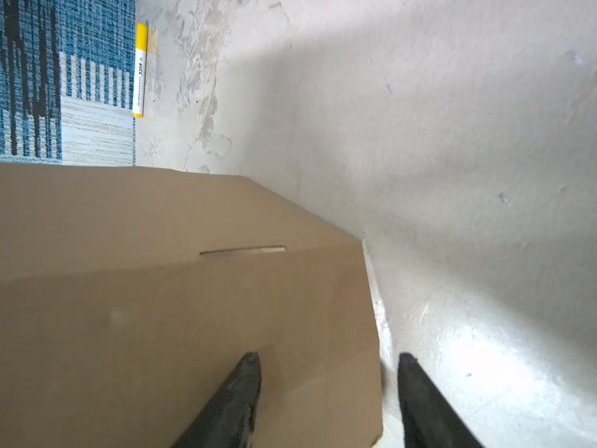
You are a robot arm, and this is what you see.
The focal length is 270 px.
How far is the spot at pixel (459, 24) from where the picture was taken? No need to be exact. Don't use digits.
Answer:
twelve centimetres
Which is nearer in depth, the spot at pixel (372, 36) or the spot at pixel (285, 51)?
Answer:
the spot at pixel (372, 36)
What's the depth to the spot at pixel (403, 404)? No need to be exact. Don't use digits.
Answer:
nine centimetres
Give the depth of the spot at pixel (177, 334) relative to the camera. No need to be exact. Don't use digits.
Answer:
nine centimetres
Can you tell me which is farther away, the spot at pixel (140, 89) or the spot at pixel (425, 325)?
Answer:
the spot at pixel (140, 89)
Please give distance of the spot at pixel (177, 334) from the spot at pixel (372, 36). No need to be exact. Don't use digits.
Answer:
seventeen centimetres
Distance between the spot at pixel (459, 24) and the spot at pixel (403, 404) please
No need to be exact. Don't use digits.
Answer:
fifteen centimetres
